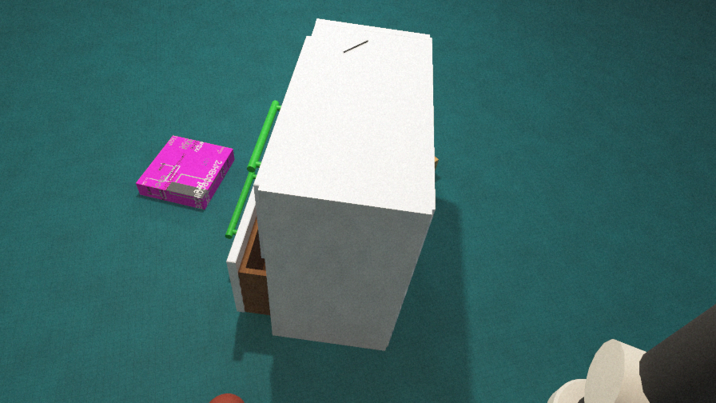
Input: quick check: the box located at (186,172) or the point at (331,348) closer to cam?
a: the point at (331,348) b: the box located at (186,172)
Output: a
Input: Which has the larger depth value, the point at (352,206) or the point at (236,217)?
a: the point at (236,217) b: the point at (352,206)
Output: a
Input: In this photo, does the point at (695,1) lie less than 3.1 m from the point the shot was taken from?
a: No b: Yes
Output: b
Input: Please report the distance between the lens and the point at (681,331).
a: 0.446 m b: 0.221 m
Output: a
